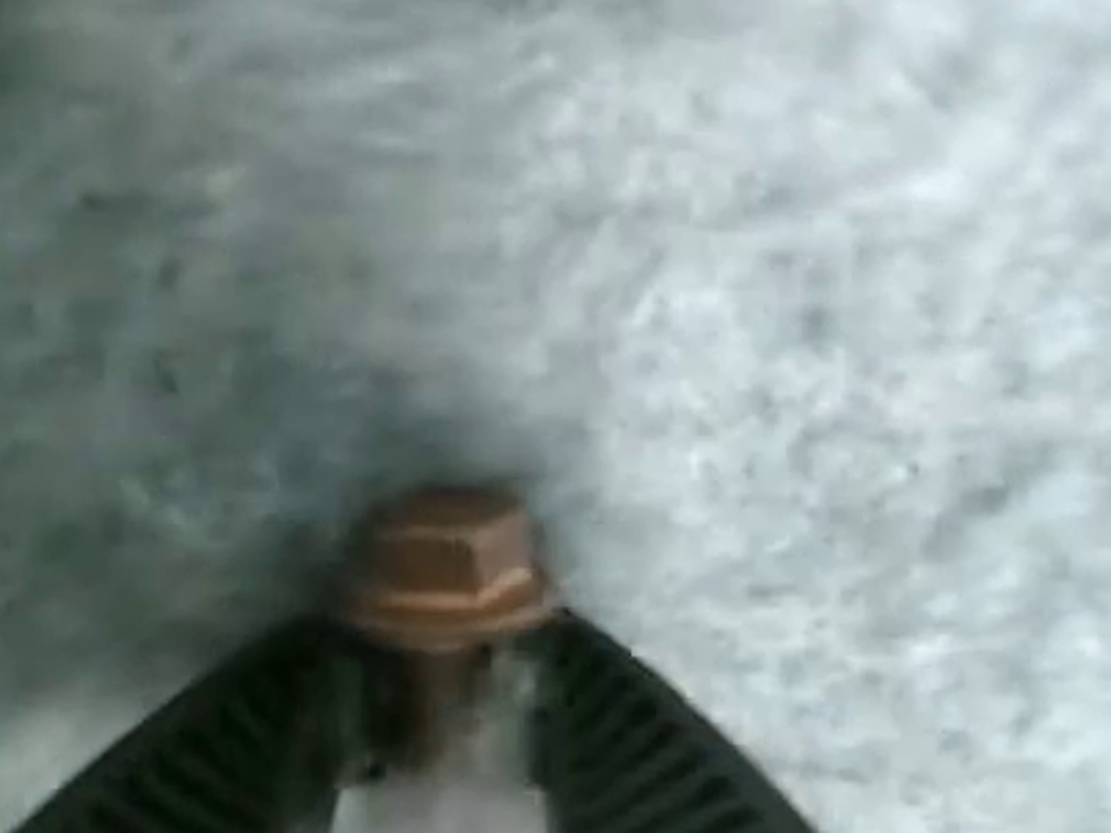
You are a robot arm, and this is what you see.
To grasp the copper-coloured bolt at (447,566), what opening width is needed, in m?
approximately 0.020 m
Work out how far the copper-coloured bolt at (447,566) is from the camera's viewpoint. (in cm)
approximately 11.2 cm
